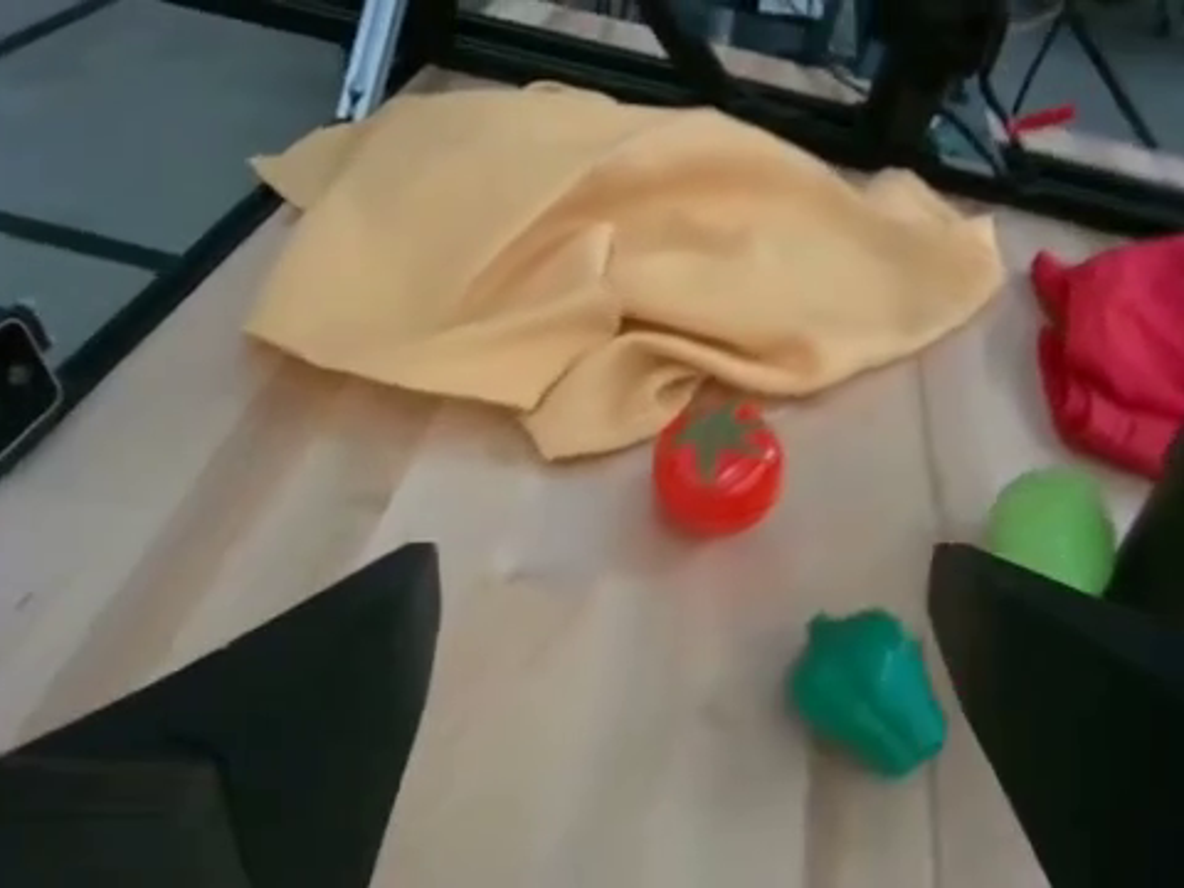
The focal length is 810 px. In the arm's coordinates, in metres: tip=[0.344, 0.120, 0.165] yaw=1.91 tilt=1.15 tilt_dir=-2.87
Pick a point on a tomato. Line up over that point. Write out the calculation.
Tomato: at (716, 452)
Going straight down, the gripper lands: below the picture
Error right in the picture ≈ 0.041 m
Error up in the picture ≈ 0.157 m
Picture right, in the arm's axes = (cos(yaw), sin(yaw)) = (cos(1.91), sin(1.91)) = (-0.333, 0.943)
Picture up, in the arm's axes = (-sin(yaw), cos(yaw)) = (-0.943, -0.333)
Move = error right × picture right + error up × picture up = 0.041 × (-0.333, 0.943) + 0.157 × (-0.943, -0.333) = (-0.162, -0.014) m
Goal = tip + move = (0.344, 0.120) + (-0.162, -0.014) = (0.182, 0.106) m
Length of the move = √((-0.162)² + (-0.014)²) = 0.163 m
Lined up before the move (within 0.02 m)? 0.163 ≥ 0.02, so no
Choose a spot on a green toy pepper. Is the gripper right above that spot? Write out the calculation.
Green toy pepper: at (864, 699)
Going straight down, the gripper lands: below the picture
Error right in the picture ≈ 0.086 m
Error up in the picture ≈ 0.063 m
Picture right, in the arm's axes = (cos(yaw), sin(yaw)) = (cos(1.91), sin(1.91)) = (-0.333, 0.943)
Picture up, in the arm's axes = (-sin(yaw), cos(yaw)) = (-0.943, -0.333)
Move = error right × picture right + error up × picture up = 0.086 × (-0.333, 0.943) + 0.063 × (-0.943, -0.333) = (-0.088, 0.060) m
Goal = tip + move = (0.344, 0.120) + (-0.088, 0.060) = (0.256, 0.180) m
Length of the move = √((-0.088)² + 0.060²) = 0.107 m
Lined up (within 0.02 m)? 0.107 ≥ 0.02, so no
